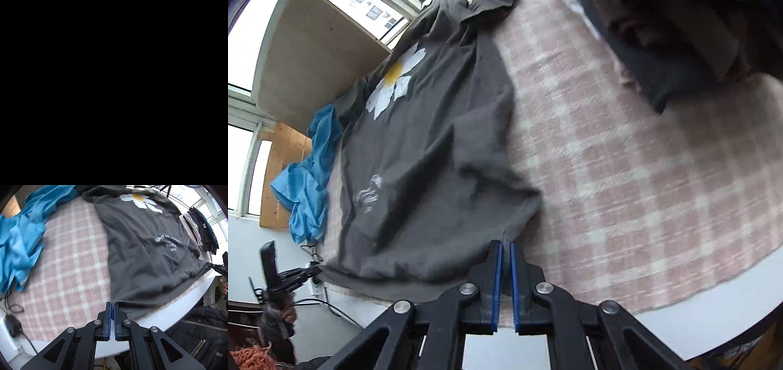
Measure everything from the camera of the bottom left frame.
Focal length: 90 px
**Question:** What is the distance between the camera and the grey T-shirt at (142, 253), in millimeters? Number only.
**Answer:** 177

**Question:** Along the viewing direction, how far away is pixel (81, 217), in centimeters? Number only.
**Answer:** 18.5

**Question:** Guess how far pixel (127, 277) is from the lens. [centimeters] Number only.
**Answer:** 16.5

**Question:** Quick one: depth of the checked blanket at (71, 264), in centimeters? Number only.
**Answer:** 16.9

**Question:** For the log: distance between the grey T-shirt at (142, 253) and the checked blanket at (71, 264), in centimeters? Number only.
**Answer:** 15.5

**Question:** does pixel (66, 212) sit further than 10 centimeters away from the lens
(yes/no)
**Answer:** Yes

